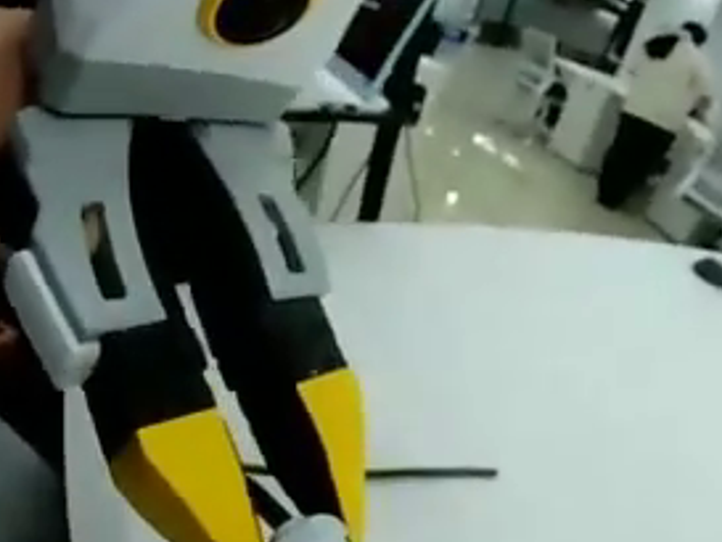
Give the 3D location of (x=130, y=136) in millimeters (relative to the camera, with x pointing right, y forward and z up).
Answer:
(-62, 143, 40)

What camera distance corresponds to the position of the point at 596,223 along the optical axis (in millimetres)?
3193

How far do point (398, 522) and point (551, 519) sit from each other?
0.115 metres

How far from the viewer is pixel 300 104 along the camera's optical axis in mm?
591

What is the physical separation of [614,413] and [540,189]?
320.5 centimetres

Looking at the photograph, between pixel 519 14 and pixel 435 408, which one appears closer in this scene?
pixel 435 408

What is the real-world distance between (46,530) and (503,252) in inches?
23.39

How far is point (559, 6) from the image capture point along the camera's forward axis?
5420 mm

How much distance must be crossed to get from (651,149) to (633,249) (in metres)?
2.803

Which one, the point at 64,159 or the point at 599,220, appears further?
the point at 599,220

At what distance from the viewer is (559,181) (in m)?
3.724

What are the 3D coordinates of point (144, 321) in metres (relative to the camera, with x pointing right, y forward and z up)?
(-0.046, 0.114, -0.009)

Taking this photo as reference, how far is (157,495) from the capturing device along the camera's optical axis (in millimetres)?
104

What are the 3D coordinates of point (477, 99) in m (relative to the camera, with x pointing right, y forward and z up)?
(0.999, 4.884, 1.611)

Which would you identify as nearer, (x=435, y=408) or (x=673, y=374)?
(x=435, y=408)

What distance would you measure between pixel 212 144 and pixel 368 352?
340mm

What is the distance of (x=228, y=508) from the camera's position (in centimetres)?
10.7

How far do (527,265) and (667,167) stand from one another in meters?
3.222

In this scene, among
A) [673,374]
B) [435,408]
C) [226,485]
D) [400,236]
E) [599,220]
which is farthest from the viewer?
[599,220]

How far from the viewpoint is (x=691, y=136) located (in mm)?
3054

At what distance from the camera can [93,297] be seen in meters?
0.109

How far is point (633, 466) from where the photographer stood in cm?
41.3

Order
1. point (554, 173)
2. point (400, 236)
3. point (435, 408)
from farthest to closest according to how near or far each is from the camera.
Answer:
point (554, 173), point (400, 236), point (435, 408)
